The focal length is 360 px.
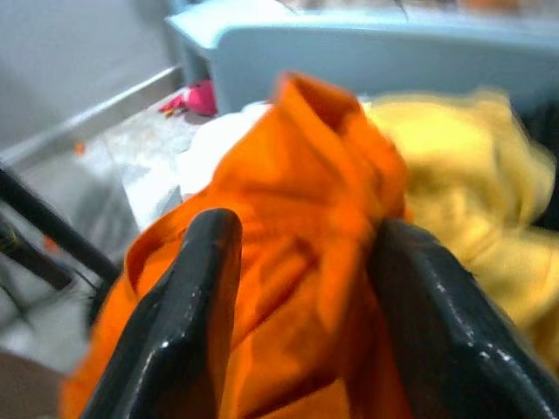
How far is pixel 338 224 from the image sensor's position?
95 millimetres

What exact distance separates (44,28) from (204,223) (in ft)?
3.852

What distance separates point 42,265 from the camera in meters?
0.834

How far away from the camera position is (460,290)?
2.51 inches

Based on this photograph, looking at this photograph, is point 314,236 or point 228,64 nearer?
point 314,236

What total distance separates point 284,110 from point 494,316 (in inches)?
2.84

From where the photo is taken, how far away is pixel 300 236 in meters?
0.106

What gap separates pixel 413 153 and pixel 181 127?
1.176m

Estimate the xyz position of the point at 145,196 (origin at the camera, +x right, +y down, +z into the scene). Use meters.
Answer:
(-0.409, -0.036, 1.073)

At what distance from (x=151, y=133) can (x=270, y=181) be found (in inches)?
47.87

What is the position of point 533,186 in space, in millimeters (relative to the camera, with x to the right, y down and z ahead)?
(125, -11, 176)

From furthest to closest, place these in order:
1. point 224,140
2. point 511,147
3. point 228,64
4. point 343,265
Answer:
point 228,64 > point 224,140 > point 511,147 > point 343,265

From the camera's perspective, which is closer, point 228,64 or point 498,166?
point 498,166

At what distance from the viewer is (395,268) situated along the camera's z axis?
8.0 cm

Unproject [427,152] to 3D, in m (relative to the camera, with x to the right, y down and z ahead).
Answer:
(0.061, -0.023, 0.148)

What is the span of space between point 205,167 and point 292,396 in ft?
0.689

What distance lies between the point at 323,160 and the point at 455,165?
0.076 m

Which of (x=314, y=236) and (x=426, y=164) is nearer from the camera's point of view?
(x=314, y=236)

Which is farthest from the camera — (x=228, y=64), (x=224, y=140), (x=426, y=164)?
(x=228, y=64)

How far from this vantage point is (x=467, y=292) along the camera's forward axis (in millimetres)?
63

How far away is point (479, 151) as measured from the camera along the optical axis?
15.2cm

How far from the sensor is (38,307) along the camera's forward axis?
0.902 metres

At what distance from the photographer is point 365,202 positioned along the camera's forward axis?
0.091 m
